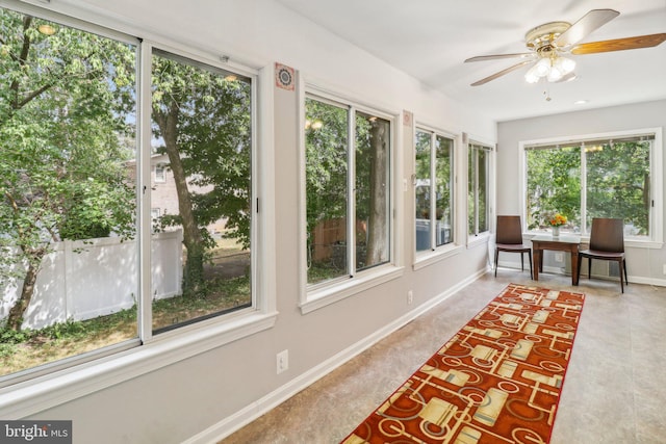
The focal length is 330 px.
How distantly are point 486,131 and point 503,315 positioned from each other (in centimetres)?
305

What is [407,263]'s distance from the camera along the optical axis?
337 cm

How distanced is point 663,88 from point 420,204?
3.27m

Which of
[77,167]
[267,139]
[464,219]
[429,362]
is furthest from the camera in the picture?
[464,219]

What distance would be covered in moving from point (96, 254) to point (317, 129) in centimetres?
161

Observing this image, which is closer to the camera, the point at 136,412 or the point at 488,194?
the point at 136,412

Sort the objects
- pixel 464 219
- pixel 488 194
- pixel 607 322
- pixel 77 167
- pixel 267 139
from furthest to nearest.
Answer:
pixel 488 194 > pixel 464 219 > pixel 607 322 > pixel 267 139 > pixel 77 167

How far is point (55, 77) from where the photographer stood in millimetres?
1371

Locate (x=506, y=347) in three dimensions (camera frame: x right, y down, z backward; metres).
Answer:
(1.49, 1.08, -2.86)

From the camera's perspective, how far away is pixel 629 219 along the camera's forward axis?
487cm

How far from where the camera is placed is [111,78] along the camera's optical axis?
4.95 feet

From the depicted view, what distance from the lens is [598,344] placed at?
2.88 meters

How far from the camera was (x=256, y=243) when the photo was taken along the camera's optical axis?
2.05 metres

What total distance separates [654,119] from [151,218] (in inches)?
244

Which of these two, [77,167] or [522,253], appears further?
[522,253]

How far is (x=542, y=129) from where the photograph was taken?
5406mm

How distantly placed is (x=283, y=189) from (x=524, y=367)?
7.37 feet

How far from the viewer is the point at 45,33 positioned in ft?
4.37

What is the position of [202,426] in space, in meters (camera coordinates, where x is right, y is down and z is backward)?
(-0.68, 1.07, -1.74)

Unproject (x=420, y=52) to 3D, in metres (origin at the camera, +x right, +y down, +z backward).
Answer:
(0.76, -1.46, -2.86)

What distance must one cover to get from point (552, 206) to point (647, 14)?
3.75 meters

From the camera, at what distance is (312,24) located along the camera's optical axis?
2.29 metres

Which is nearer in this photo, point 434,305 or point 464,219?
point 434,305
